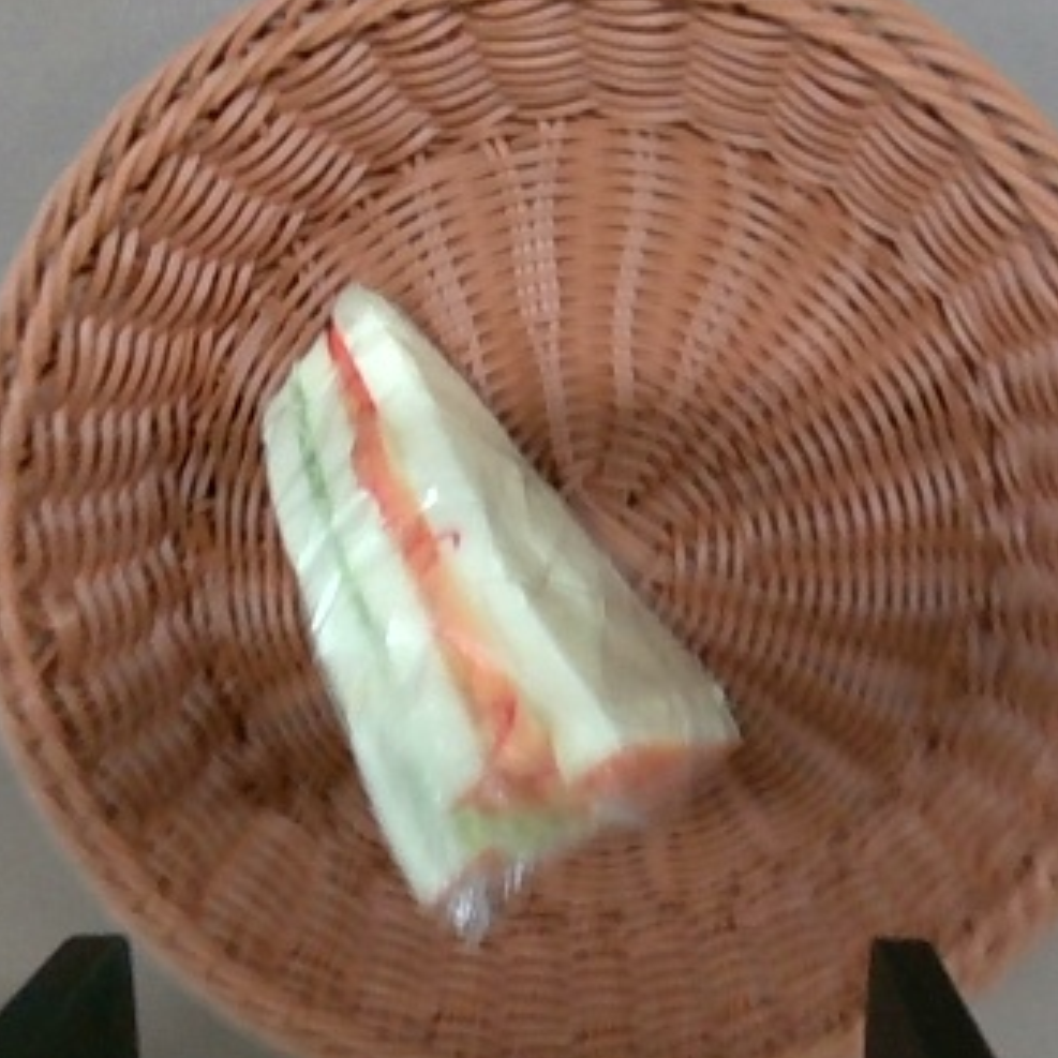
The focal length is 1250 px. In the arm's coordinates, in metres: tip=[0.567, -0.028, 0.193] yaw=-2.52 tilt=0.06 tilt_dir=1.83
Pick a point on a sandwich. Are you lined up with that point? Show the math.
Sandwich: at (480, 622)
Spot straight below the gripper: (542, 768)
Offset right in the image ≈ -0.013 m
Offset up in the image ≈ 0.021 m
Image right, in the arm's axes = (cos(yaw), sin(yaw)) = (cos(-2.52), sin(-2.52)) = (-0.813, -0.582)
Image up, in the arm's axes = (-sin(yaw), cos(yaw)) = (0.582, -0.813)
Move = offset right × image right + offset up × image up = -0.013 × (-0.813, -0.582) + 0.021 × (0.582, -0.813) = (0.023, -0.010) m
New position = tip + move = (0.567, -0.028) + (0.023, -0.010) = (0.590, -0.038) m
Distance to move = √(0.023² + (-0.010)²) = 0.025 m
Lined up (within 0.02 m)? 0.025 ≥ 0.02, so no
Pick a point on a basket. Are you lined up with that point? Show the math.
Basket: at (853, 410)
Spot straight below the gripper: (542, 768)
Offset right in the image ≈ 0.074 m
Offset up in the image ≈ 0.052 m
Image right, in the arm's axes = (cos(yaw), sin(yaw)) = (cos(-2.52), sin(-2.52)) = (-0.813, -0.582)
Image up, in the arm's axes = (-sin(yaw), cos(yaw)) = (0.582, -0.813)
Move = offset right × image right + offset up × image up = 0.074 × (-0.813, -0.582) + 0.052 × (0.582, -0.813) = (-0.030, -0.085) m
New position = tip + move = (0.567, -0.028) + (-0.030, -0.085) = (0.537, -0.113) m
Distance to move = √((-0.030)² + (-0.085)²) = 0.090 m
Lined up (within 0.02 m)? 0.090 ≥ 0.02, so no
